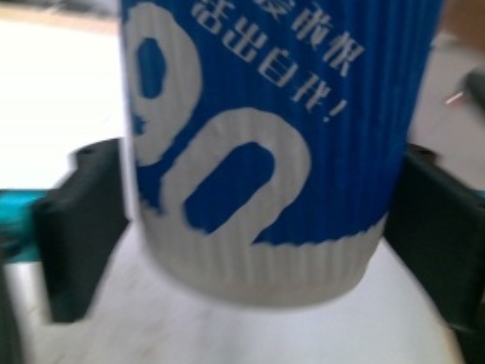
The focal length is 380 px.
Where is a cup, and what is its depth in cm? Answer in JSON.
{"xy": [279, 39], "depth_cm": 6.5}
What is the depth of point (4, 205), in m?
0.079
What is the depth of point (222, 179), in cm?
7.8
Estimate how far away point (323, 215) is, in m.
0.081
